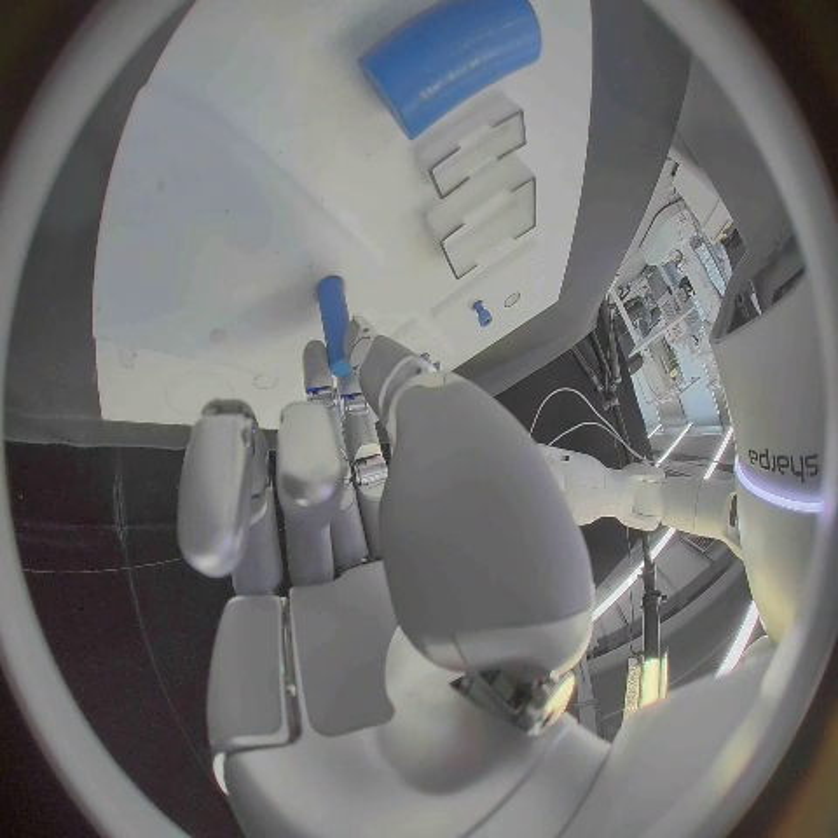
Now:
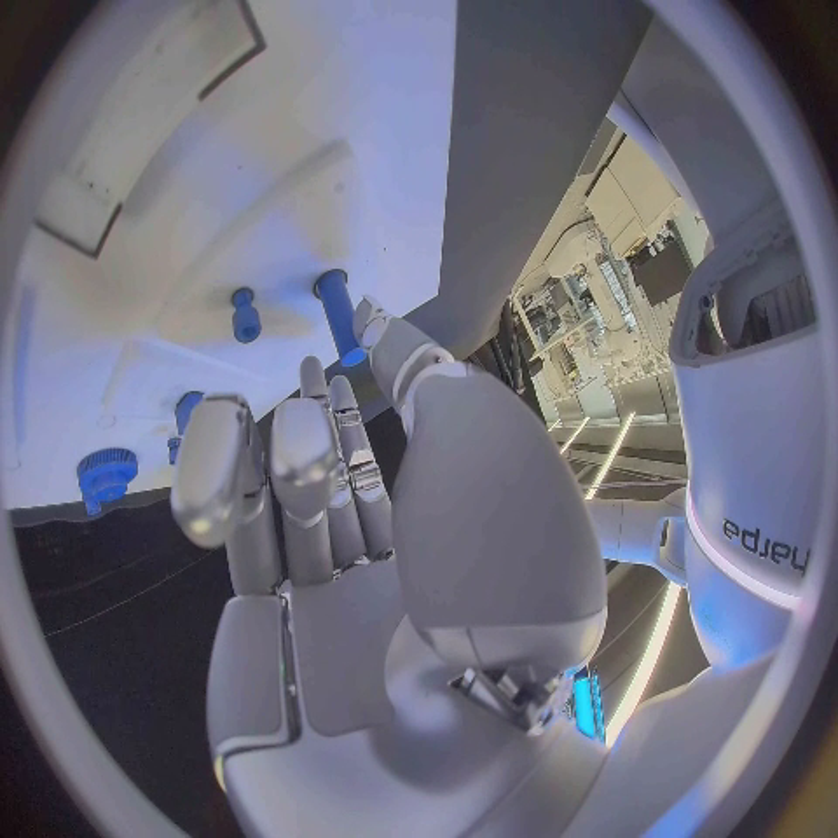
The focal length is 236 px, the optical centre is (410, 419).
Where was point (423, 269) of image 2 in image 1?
[552, 287]
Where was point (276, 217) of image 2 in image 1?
[502, 269]
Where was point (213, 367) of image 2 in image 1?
[441, 339]
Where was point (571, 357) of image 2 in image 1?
[673, 353]
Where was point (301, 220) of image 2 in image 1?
[510, 270]
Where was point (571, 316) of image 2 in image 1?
[671, 307]
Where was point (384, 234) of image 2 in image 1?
[538, 273]
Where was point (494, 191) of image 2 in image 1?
[593, 240]
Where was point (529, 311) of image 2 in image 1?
[627, 302]
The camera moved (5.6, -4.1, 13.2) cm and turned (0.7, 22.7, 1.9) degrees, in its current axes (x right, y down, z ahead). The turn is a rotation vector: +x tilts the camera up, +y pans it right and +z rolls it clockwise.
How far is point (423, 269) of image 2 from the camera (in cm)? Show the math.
In image 1: (552, 287)
Lens distortion: too large to triangulate
Estimated depth ≈ 17.6 cm
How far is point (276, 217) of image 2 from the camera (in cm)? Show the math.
In image 1: (502, 269)
Lens distortion: too large to triangulate
Estimated depth ≈ 7.5 cm
